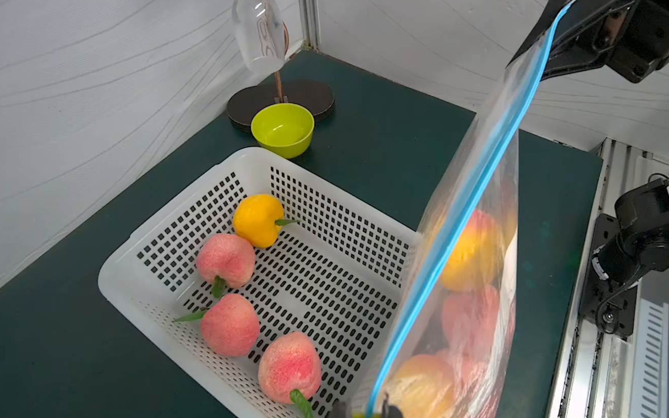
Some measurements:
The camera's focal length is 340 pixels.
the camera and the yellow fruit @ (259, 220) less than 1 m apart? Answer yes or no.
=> yes
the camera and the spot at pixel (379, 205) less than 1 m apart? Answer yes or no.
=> yes
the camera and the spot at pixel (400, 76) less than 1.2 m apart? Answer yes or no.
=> yes
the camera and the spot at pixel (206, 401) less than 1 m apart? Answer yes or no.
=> yes
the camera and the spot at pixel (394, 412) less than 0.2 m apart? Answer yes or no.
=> yes
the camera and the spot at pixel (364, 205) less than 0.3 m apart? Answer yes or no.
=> no
